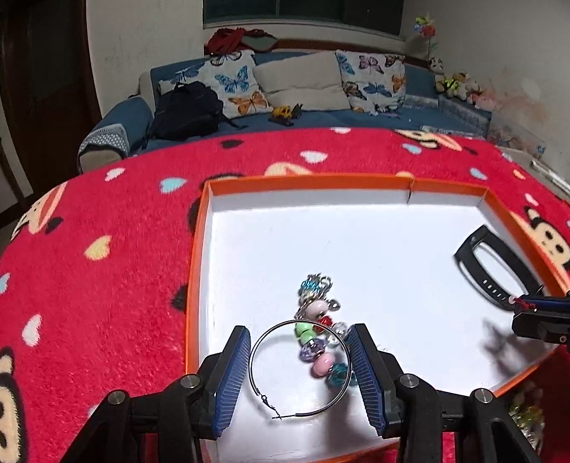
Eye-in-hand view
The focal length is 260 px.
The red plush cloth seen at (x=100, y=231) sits 214 mm from the camera.
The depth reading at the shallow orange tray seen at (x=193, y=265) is 139 mm.
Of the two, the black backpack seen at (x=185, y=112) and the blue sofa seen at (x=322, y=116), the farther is the blue sofa.
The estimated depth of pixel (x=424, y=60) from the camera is 1907 mm.
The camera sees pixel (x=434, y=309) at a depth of 154 mm.
